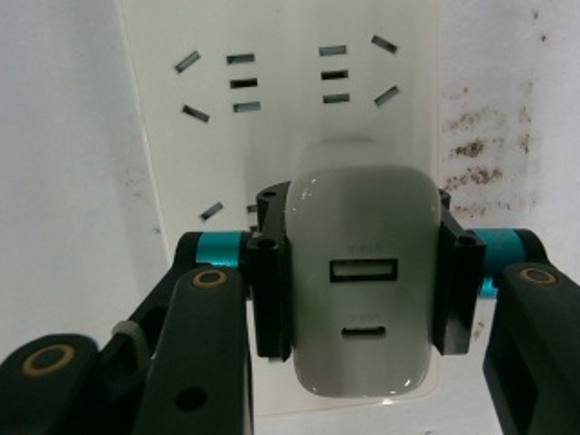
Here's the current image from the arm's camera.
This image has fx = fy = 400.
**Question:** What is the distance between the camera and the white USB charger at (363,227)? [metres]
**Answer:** It's 0.083 metres away.

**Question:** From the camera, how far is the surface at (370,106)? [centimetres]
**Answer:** 11.1 centimetres.

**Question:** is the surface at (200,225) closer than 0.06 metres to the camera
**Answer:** No.

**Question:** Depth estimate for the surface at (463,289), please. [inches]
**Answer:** 3.2 inches.

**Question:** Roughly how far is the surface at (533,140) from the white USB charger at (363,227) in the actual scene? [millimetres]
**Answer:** roughly 101 millimetres

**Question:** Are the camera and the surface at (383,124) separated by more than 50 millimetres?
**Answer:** Yes.

